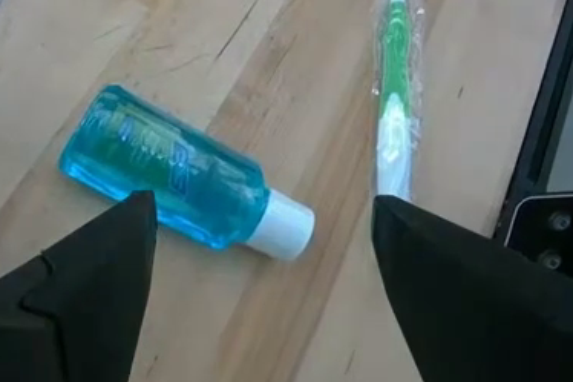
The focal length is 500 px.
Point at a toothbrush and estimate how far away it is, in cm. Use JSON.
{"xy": [394, 152], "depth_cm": 21.0}
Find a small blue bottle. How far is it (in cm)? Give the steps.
Location: (132, 151)
Edges: (80, 123), (304, 247)
Apparent size = √((304 - 80)² + (247 - 123)²) = 256 px
Physical size ≈ 8.8 cm
Distance = focal length · physical size / apparent size = 500 · 8.8 / 256 = 17.2 cm
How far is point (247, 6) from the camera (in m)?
0.218
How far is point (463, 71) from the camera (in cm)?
24.7
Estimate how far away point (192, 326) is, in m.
0.178
